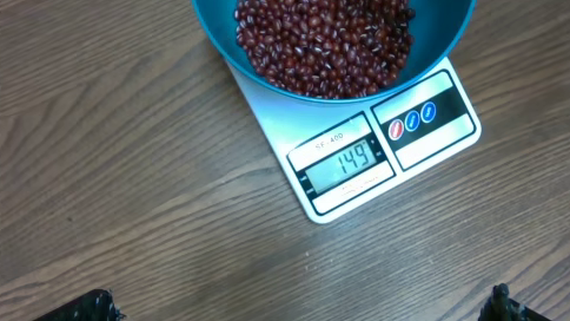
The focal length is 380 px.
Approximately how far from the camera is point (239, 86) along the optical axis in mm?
296

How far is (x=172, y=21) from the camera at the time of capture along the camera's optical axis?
1.081 ft

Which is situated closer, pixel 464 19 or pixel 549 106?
pixel 464 19

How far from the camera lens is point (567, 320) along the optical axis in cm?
28.3

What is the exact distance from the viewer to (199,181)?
1.014 ft

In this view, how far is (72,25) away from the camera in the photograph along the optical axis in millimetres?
333

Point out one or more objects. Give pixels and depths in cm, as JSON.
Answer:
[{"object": "beans", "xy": [320, 24], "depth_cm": 25.9}, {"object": "display", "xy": [340, 158], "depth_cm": 28.9}, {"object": "scale", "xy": [442, 126], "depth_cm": 29.1}]

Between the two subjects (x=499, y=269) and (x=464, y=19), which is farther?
(x=499, y=269)

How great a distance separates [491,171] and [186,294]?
262 mm

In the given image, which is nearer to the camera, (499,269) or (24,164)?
(499,269)

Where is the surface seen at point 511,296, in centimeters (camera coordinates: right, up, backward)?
(17.9, -10.7, -28.7)

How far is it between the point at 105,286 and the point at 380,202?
0.23 meters

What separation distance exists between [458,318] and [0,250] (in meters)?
0.36

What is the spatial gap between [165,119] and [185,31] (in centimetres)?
7.7

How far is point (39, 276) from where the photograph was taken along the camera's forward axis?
0.997 feet

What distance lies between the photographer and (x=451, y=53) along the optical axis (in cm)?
31.6

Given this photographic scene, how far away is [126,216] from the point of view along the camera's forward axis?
0.31 meters

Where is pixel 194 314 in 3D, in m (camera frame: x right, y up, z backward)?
(-0.070, -0.119, -0.295)
